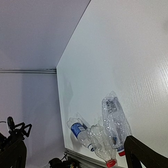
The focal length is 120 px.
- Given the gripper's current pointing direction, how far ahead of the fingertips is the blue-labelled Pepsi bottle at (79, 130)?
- 291 millimeters along the approach axis.
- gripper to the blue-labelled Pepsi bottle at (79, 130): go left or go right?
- Right!
